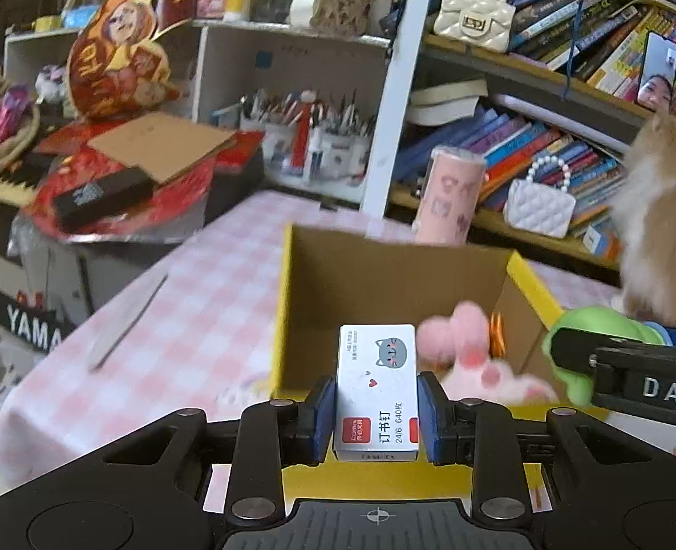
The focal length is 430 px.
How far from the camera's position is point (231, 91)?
933 mm

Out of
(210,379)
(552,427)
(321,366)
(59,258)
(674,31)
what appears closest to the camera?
(552,427)

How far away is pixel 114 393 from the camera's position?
338 mm

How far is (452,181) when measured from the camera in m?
0.600

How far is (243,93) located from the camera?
38.72 inches

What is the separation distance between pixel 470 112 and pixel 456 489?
0.627 m

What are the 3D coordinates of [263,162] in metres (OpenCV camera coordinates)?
(-0.153, -0.227, 0.838)

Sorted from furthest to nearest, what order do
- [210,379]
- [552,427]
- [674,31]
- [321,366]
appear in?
[674,31] → [321,366] → [210,379] → [552,427]

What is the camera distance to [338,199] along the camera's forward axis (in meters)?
0.857

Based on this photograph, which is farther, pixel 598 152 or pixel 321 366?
pixel 598 152

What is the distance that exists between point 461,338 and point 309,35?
568mm

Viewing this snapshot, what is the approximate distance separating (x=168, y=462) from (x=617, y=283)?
2.881 feet

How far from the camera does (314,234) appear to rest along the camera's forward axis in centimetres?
41.4

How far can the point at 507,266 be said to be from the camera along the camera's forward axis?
43.9cm

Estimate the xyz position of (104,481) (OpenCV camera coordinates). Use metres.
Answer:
(-0.044, 0.037, 0.063)

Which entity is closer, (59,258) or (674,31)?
(674,31)

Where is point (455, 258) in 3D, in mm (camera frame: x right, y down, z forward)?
(122, -17, 433)

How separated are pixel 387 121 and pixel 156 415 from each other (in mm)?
580

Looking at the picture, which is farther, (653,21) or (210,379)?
(653,21)

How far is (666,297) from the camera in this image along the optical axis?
0.471 meters

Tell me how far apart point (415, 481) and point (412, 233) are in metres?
0.519

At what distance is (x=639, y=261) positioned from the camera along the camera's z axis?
0.515 meters
